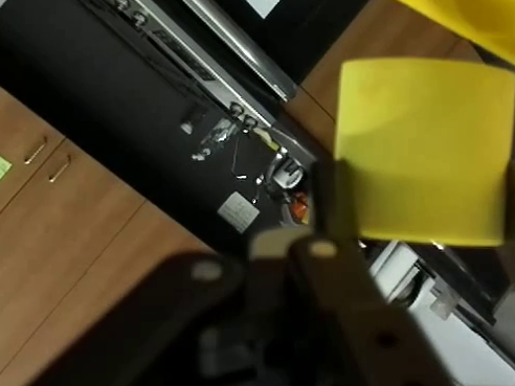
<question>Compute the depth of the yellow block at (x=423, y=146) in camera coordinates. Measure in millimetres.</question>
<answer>154</answer>
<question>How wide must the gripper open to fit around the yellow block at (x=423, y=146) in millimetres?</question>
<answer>37</answer>
